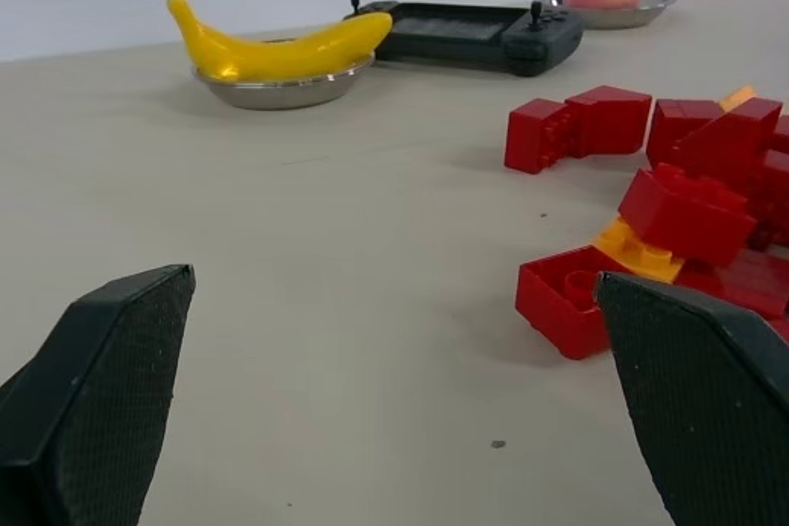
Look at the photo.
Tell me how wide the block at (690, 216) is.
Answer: 2.9 cm.
